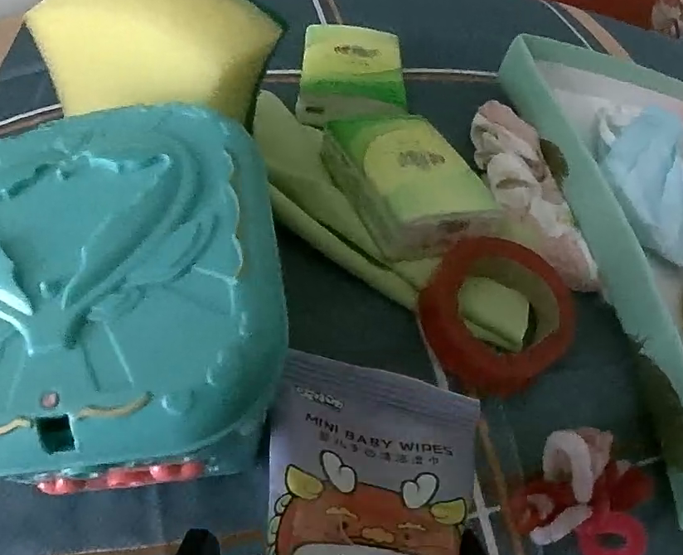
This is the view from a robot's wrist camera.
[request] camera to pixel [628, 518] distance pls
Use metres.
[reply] Around 0.132 metres.
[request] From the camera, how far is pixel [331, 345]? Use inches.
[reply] I'd say 6.7 inches.
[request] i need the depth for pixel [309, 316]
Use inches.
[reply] Maybe 6.8 inches.
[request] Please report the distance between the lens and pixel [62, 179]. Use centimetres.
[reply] 9.0 centimetres.
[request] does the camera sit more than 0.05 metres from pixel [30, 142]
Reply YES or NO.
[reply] YES.
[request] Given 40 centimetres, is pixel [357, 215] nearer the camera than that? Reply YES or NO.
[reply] YES.
